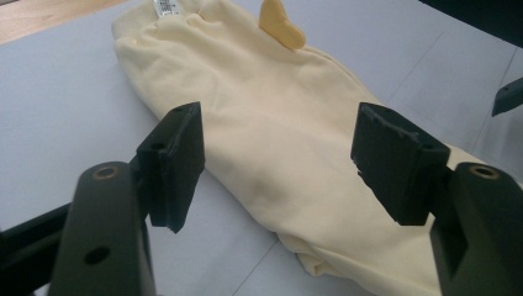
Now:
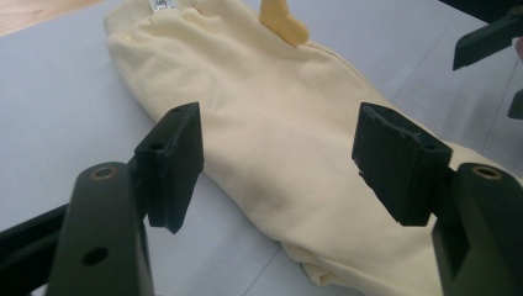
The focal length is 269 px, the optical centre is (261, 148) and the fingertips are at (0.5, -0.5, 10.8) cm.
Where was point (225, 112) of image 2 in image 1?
[226, 112]
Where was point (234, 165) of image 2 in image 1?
[235, 161]
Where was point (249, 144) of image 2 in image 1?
[248, 141]
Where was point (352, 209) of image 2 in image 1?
[350, 206]
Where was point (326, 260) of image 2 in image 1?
[320, 250]
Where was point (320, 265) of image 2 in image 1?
[315, 256]
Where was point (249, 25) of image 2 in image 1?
[249, 30]
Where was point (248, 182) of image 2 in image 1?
[248, 177]
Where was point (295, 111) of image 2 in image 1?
[292, 111]
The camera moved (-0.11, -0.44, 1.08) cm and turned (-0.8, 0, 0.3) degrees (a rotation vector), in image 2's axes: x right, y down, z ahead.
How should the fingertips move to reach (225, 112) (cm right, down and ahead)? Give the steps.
In image 1: (226, 112)
Lens distortion: small
With the camera's turn undone = (226, 112) rotated by (0.8, 0, -0.3) degrees = (226, 108)
Parallax in y = 108 − 112 = -4 px, too small to triangulate
Depth by eye ≈ 19.1 cm
Right of the camera = (x − centre x) × depth / focal length = (225 − 261) × 19.1 / 269 = -2.6 cm
Down from the camera = (y − centre y) × depth / focal length = (112 − 148) × 19.1 / 269 = -2.6 cm
From the fingertips = (right, down, depth) − fingertips = (-2.6, -2.6, 19.1) − (0.5, -0.5, 10.8) = (-3.1, -2.1, 8.3) cm
Would closing now pinch that exact spot? no
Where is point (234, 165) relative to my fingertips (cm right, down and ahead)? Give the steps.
In image 1: (235, 161)
Lens distortion: small
With the camera's turn undone = (235, 161) rotated by (0.8, 0, -0.3) degrees = (235, 157)
Parallax in y = 157 − 165 = -8 px, too small to triangulate
Depth by eye ≈ 17.1 cm
Right of the camera = (x − centre x) × depth / focal length = (234 − 261) × 17.1 / 269 = -1.7 cm
Down from the camera = (y − centre y) × depth / focal length = (165 − 148) × 17.1 / 269 = 1.1 cm
From the fingertips = (right, down, depth) − fingertips = (-1.7, 1.1, 17.1) − (0.5, -0.5, 10.8) = (-2.2, 1.6, 6.3) cm
Would closing now pinch that exact spot? no
